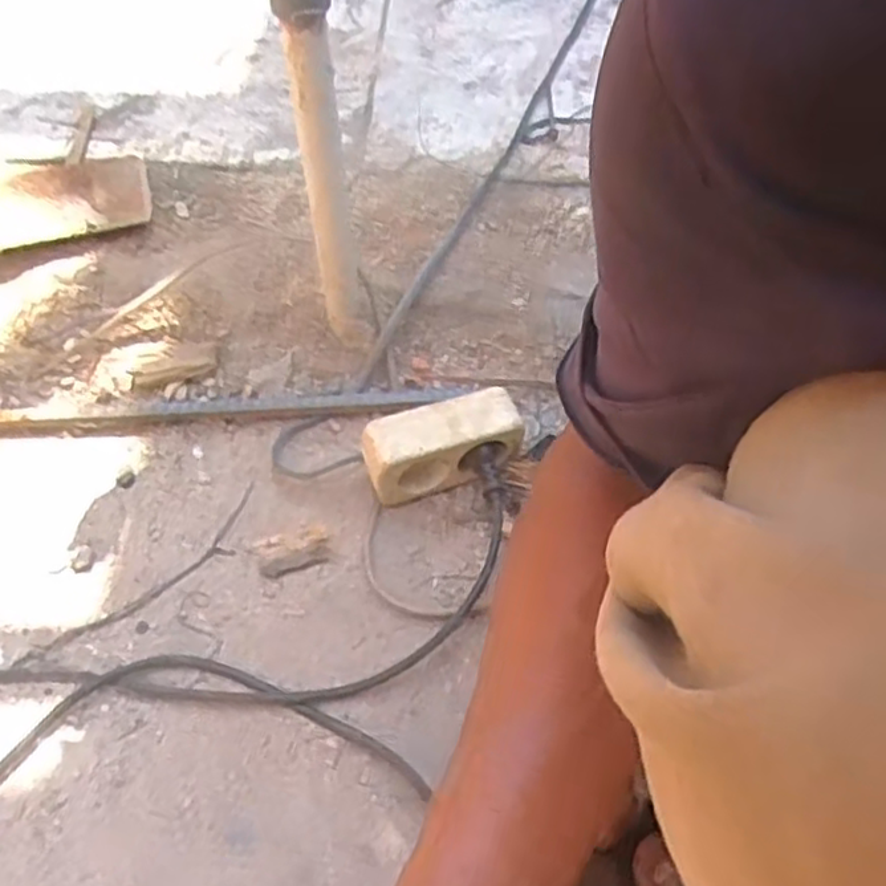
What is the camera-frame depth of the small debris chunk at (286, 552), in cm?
58.6
